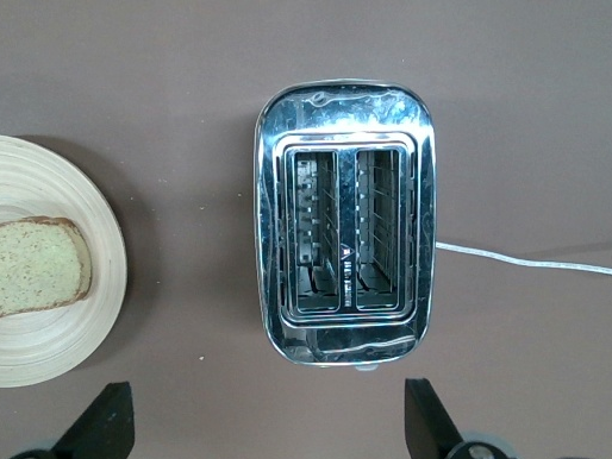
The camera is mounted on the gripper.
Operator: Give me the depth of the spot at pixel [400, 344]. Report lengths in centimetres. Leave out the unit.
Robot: 41.6
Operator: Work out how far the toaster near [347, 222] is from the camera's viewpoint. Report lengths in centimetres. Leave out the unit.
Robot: 39.3
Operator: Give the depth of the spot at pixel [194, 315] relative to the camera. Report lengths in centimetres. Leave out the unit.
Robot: 58.9
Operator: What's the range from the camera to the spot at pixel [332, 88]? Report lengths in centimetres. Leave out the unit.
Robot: 37.2
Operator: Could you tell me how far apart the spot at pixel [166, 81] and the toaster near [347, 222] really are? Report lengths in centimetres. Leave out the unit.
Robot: 29.6
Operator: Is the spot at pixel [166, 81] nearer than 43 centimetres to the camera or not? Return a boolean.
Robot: false
